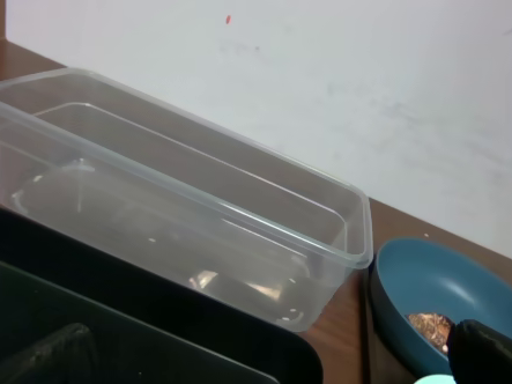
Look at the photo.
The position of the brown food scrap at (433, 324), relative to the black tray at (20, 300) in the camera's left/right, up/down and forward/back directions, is 32.6cm right, 4.7cm down and 9.9cm forward.
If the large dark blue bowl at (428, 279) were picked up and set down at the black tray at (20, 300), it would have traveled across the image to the left.
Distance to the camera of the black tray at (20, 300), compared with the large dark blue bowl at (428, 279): closer.
